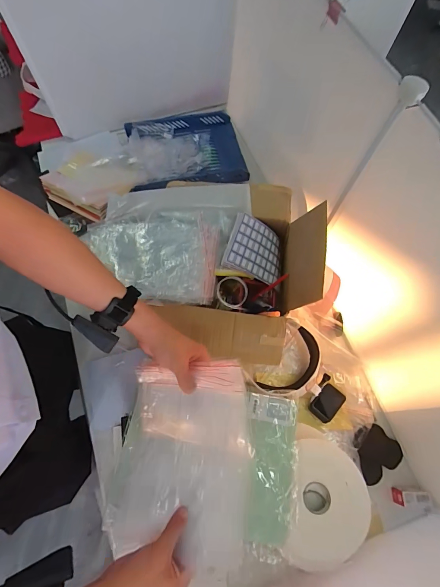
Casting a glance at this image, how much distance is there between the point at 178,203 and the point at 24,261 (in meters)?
0.381

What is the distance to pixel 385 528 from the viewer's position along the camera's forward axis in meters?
0.598

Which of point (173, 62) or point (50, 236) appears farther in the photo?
point (173, 62)

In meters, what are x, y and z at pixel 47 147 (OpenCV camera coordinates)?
(-0.533, -0.453, 0.961)

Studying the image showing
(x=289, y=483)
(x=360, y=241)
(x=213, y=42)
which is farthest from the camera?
(x=213, y=42)

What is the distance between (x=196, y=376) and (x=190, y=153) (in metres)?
0.665

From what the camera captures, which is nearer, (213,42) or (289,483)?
(289,483)

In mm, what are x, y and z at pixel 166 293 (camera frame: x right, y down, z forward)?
(-100, 0, 590)

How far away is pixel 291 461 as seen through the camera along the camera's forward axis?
572mm

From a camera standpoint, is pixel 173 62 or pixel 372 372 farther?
pixel 173 62

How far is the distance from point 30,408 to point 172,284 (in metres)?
0.293

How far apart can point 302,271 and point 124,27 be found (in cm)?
97.0

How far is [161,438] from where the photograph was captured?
0.510 m

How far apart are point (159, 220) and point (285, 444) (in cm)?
50.6

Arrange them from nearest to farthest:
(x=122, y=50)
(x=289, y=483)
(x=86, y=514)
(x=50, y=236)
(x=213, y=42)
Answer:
(x=50, y=236) → (x=289, y=483) → (x=213, y=42) → (x=122, y=50) → (x=86, y=514)

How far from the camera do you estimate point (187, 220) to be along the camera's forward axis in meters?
0.662

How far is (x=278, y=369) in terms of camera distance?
2.312ft

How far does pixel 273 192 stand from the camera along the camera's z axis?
27.73 inches

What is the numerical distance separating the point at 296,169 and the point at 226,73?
0.534 metres

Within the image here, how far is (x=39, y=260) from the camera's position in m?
0.386

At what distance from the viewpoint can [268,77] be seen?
33.03 inches

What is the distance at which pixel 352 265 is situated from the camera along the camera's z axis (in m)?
0.660

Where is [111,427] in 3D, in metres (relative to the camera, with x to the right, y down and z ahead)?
(-0.225, 0.277, 0.654)
